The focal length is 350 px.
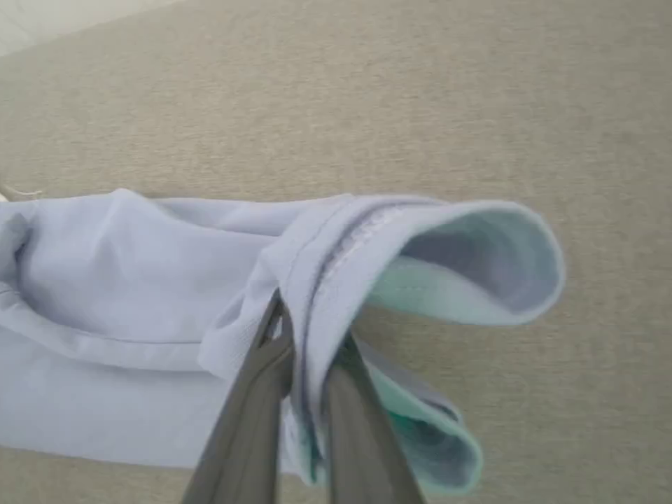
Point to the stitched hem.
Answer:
[348, 241]

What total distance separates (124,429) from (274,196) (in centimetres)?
15.3

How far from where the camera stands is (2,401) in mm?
178

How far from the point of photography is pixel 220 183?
0.724 feet

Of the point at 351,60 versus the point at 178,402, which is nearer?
the point at 178,402

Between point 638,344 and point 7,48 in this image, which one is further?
point 7,48

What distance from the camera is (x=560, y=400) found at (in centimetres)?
16.1

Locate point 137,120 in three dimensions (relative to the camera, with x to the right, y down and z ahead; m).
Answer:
(-0.158, -0.105, 0.259)

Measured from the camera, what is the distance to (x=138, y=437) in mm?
171

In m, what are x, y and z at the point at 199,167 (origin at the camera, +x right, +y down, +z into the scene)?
(-0.094, -0.058, 0.228)

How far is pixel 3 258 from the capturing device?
0.635ft

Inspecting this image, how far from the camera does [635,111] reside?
0.202m

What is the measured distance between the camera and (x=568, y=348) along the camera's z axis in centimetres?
16.7

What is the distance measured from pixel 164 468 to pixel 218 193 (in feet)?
0.529

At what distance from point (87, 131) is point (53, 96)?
89 mm

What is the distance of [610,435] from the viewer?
155 mm

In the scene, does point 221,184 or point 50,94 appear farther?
point 50,94

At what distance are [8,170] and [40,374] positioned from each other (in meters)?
0.203
